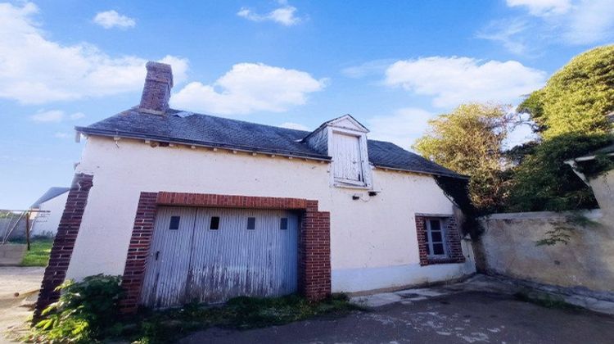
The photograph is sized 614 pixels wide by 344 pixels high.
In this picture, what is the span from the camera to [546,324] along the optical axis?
4816 millimetres

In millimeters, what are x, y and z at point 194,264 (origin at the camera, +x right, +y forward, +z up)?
(-2647, 5918, -2166)

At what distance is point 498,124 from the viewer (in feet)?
45.6

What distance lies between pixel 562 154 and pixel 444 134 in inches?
334

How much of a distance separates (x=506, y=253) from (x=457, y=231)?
147 centimetres

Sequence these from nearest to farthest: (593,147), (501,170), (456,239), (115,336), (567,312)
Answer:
(115,336) → (567,312) → (593,147) → (456,239) → (501,170)

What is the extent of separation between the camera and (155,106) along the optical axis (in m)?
8.04

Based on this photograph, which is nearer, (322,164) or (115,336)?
(115,336)

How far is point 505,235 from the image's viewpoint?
26.8 ft

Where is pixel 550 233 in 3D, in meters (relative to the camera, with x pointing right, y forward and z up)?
(6.66, 6.88, -1.69)

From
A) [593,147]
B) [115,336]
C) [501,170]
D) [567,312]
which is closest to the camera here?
[115,336]

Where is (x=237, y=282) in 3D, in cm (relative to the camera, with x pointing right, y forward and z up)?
(-172, 617, -272)

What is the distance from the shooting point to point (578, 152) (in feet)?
21.6

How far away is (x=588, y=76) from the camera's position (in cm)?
1106

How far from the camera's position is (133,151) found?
18.7ft

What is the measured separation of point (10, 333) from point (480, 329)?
26.4ft

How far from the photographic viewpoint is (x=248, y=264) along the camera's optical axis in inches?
250

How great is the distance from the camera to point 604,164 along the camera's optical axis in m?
5.91

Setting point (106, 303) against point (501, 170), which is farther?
point (501, 170)

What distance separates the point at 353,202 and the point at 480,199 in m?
7.14

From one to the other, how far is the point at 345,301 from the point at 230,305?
9.00 ft

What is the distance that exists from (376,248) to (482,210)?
15.6 ft
